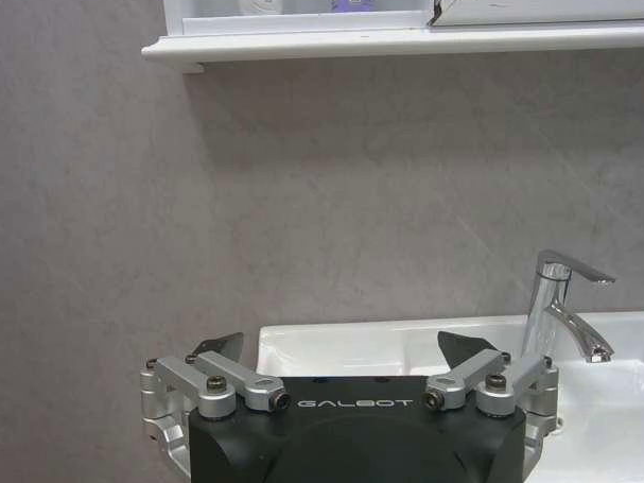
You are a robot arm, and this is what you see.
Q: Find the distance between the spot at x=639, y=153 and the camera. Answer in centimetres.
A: 58.0 cm
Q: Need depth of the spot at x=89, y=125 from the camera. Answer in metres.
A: 0.555 m
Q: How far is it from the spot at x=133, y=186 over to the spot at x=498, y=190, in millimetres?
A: 511 mm
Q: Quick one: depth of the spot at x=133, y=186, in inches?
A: 22.8 in
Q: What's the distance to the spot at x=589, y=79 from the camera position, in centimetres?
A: 55.1 cm
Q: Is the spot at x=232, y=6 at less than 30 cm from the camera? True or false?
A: False
